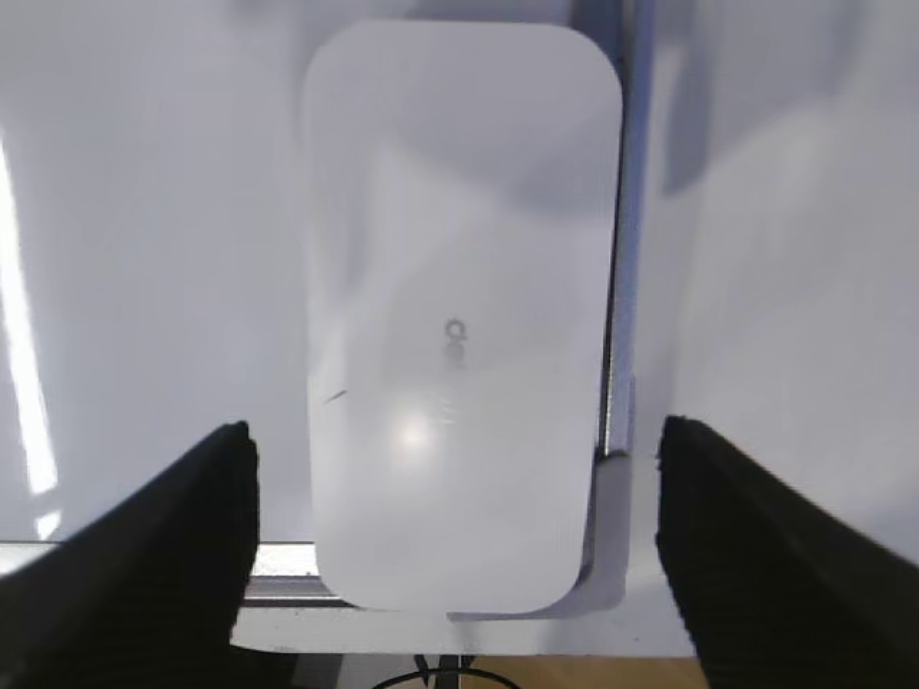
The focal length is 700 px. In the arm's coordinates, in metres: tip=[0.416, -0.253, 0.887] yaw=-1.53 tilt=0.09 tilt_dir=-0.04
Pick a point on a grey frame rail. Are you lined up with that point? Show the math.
Grey frame rail: pixel (631, 216)
Spot straight below the gripper: (453, 403)
Error right in the picture ≈ 0.043 m
Error up in the picture ≈ 0.031 m
Picture right, in the arm's axes = (cos(yaw), sin(yaw)) = (cos(-1.53), sin(-1.53)) = (0.041, -0.999)
Picture up, in the arm's axes = (-sin(yaw), cos(yaw)) = (0.999, 0.041)
Move = error right * picture right + error up * picture up = 0.043 * (0.041, -0.999) + 0.031 * (0.999, 0.041) = (0.033, -0.042) m
Target = tip + move = (0.416, -0.253) + (0.033, -0.042) = (0.449, -0.295) m
Length of the move = sqrt(0.033^2 + (-0.042)^2) = 0.053 m
Lined up (within 0.02 m)? 0.053 >= 0.02, so no
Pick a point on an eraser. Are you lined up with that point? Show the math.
Eraser: pixel (457, 307)
Spot straight below the gripper: (453, 403)
Error right in the picture ≈ 0.001 m
Error up in the picture ≈ 0.020 m
Picture right, in the arm's axes = (cos(yaw), sin(yaw)) = (cos(-1.53), sin(-1.53)) = (0.041, -0.999)
Picture up, in the arm's axes = (-sin(yaw), cos(yaw)) = (0.999, 0.041)
Move = error right * picture right + error up * picture up = 0.001 * (0.041, -0.999) + 0.020 * (0.999, 0.041) = (0.020, 0.000) m
Target = tip + move = (0.416, -0.253) + (0.020, 0.000) = (0.436, -0.253) m
Length of the move = sqrt(0.020^2 + 0.000^2) = 0.02000 m
Lined up (within 0.02 m)? 0.02000 >= 0.02, so no
